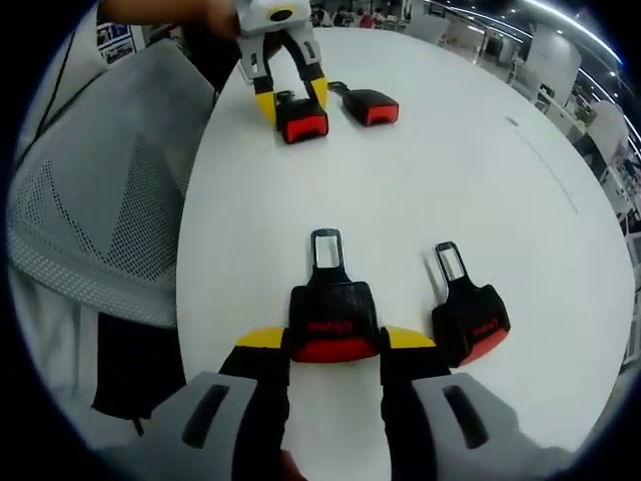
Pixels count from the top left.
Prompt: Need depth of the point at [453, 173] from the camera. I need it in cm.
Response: 21.7 centimetres

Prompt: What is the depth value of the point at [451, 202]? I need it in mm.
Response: 194 millimetres

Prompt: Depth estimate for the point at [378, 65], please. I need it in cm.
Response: 39.6 centimetres

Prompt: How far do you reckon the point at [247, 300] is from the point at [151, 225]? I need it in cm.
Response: 13.5 centimetres

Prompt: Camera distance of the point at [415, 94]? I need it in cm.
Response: 32.6 centimetres

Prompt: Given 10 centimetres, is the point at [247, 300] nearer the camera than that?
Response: no

